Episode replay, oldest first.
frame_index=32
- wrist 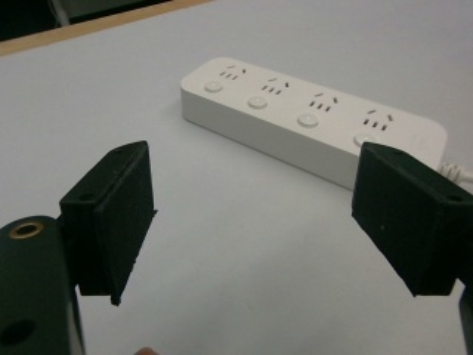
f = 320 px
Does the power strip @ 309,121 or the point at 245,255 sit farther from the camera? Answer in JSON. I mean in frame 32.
{"estimate": "power strip @ 309,121"}
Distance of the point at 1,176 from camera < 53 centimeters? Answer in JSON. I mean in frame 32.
{"estimate": true}
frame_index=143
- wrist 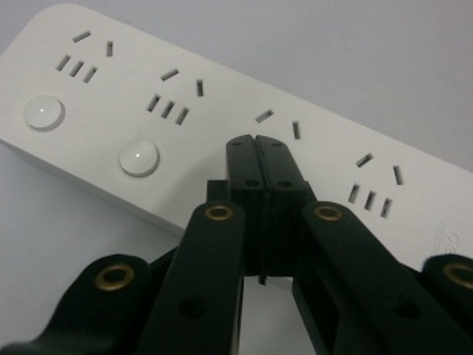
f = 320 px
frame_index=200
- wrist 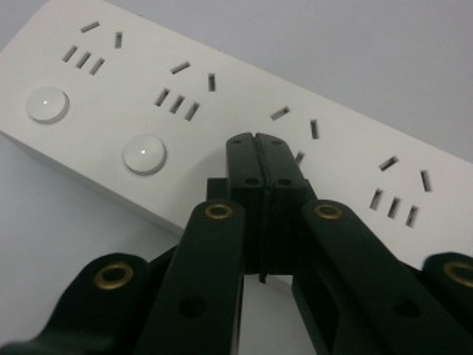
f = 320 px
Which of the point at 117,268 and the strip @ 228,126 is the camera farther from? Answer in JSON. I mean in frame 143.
{"estimate": "strip @ 228,126"}
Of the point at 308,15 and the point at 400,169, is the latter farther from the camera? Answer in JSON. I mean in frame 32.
{"estimate": false}
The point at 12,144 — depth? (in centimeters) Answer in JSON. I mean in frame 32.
{"estimate_cm": 26.3}
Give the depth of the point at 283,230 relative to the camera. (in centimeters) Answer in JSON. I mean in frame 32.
{"estimate_cm": 20.4}
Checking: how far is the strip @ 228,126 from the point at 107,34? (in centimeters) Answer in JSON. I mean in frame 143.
{"estimate_cm": 6.7}
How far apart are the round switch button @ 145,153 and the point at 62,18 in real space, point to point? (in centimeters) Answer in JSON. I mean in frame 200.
{"estimate_cm": 7.2}
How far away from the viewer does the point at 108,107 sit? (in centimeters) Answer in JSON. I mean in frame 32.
{"estimate_cm": 30.1}
